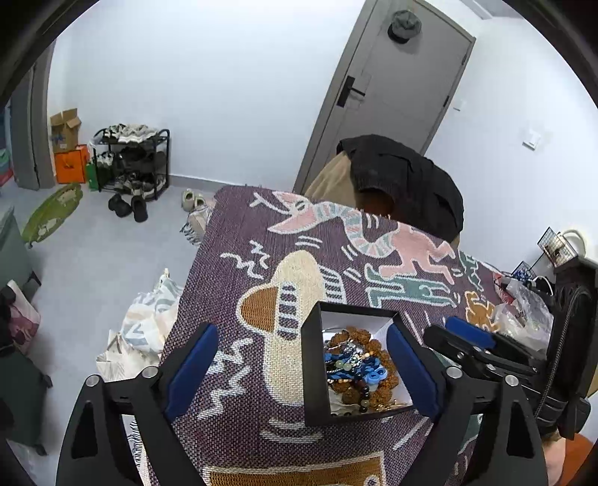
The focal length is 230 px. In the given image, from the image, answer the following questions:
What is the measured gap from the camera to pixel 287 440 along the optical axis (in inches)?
6.56

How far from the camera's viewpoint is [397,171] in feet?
1.95

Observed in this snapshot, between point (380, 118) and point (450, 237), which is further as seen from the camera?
point (380, 118)

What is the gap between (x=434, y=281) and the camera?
423 millimetres

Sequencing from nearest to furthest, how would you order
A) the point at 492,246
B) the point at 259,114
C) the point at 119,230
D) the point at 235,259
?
the point at 235,259 < the point at 492,246 < the point at 119,230 < the point at 259,114

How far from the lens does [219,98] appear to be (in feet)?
3.90

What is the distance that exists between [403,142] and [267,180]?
3.591ft

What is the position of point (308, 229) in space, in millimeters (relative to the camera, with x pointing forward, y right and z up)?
(408, 13, 55)

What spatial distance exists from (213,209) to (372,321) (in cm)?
29.4

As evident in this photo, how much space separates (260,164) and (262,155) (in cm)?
7.9

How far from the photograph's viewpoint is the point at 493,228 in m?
0.89

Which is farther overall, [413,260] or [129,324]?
[413,260]

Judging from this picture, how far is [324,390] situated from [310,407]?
37mm

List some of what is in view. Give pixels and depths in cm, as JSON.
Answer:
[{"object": "shoe rack", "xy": [130, 164], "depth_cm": 119.5}, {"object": "patterned purple cloth", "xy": [261, 239], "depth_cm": 35.3}, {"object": "black jacket", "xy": [403, 175], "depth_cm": 60.3}]

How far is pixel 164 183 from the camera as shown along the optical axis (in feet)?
4.91

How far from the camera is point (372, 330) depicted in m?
0.26

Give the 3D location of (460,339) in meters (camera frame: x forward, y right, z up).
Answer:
(0.135, 0.119, -0.060)

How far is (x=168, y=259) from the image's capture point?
114.3 cm
